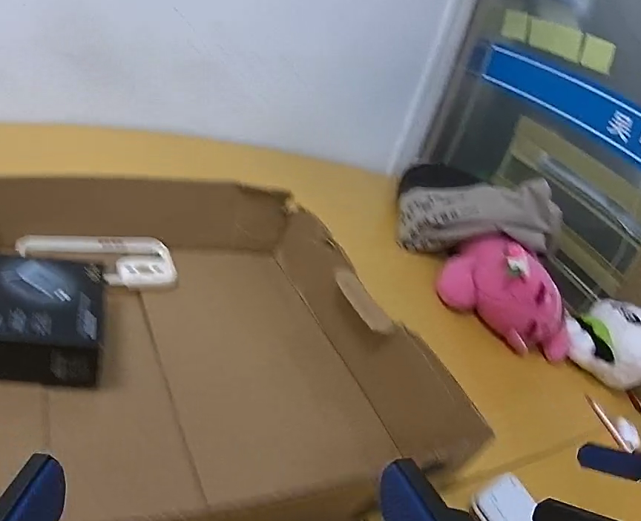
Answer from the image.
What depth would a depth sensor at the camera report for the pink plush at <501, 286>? 567 millimeters
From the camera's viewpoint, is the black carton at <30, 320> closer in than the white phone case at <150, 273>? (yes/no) yes
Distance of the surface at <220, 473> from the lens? 260 millimeters
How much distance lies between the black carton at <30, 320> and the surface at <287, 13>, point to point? 758 millimeters
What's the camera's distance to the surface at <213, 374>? 332 millimeters
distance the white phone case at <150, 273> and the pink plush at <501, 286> 432 millimeters
